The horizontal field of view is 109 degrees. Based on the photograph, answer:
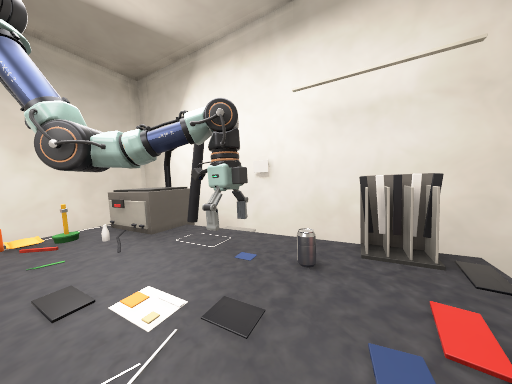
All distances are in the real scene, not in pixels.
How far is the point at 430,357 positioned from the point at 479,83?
1.799 meters

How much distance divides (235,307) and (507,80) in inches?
80.83

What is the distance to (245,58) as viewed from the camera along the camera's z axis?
6.632ft

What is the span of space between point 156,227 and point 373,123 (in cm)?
184.1

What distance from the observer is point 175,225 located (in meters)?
1.332

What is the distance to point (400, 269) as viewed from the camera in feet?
2.035

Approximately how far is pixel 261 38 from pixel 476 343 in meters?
2.480

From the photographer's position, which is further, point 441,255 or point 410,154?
point 410,154

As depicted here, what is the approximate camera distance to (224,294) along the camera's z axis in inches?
20.76

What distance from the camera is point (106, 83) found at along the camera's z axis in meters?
2.612

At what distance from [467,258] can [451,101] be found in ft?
4.038

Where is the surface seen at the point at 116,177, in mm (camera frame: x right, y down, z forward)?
(-2067, -215, 2715)

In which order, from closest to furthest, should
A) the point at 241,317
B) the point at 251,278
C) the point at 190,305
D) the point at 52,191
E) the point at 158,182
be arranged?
the point at 241,317
the point at 190,305
the point at 251,278
the point at 52,191
the point at 158,182

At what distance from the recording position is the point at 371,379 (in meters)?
0.293

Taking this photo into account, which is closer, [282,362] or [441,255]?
[282,362]

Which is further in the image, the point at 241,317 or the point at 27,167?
the point at 27,167

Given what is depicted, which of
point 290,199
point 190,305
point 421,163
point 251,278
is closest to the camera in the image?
point 190,305

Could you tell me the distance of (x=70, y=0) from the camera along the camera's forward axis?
164.3cm

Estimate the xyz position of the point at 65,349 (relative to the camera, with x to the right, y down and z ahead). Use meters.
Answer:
(-0.387, 0.320, 0.372)

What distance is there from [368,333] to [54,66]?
362.2cm

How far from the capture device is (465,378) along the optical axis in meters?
0.288

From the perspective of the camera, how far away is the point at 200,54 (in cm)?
231.4

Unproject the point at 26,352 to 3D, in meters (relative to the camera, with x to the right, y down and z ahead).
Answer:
(-0.462, 0.323, 0.369)
